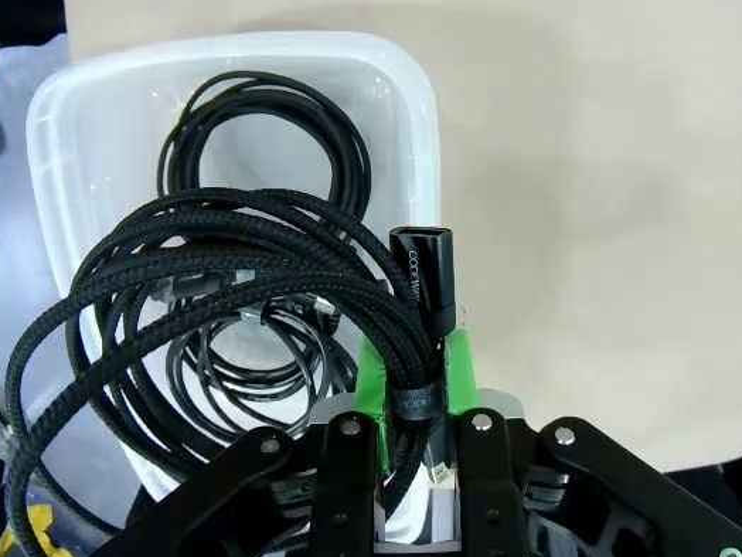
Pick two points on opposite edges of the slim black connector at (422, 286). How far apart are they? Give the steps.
True span: about 2.8 cm
Edges: (420, 228), (425, 329)
Span in pixels = sqrt((425 - 420)^2 + (329 - 228)^2) = 101 px
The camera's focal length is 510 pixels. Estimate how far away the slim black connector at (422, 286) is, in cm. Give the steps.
Depth = focal length * true span / span in pixels = 510 * 2.8 / 101 = 14.1 cm
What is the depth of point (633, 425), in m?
0.417
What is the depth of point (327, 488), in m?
0.087
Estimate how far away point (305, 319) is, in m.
0.321
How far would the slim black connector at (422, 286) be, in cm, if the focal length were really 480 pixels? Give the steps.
Depth = focal length * true span / span in pixels = 480 * 2.8 / 101 = 13.3 cm
